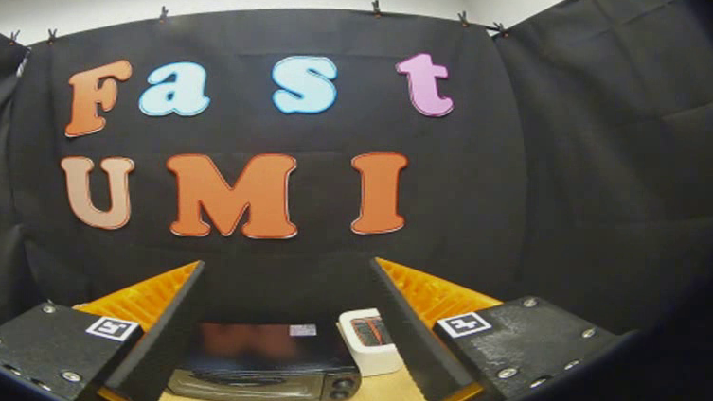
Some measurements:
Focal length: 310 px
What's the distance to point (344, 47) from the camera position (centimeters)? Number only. 95.1
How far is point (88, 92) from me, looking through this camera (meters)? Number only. 0.732
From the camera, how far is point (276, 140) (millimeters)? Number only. 906
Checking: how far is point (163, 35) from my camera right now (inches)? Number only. 31.1
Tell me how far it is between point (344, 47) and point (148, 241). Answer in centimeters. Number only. 101.1
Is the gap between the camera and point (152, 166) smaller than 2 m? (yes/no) Yes
